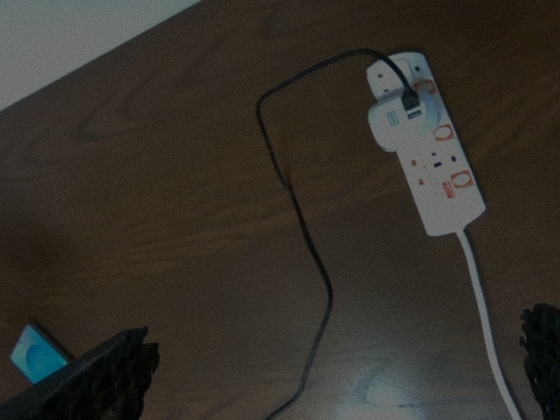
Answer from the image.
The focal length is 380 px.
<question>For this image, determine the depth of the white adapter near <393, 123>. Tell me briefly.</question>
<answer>Relative to the camera, the white adapter near <393, 123> sits at a depth of 384mm.</answer>
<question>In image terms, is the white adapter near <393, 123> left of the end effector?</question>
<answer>no</answer>
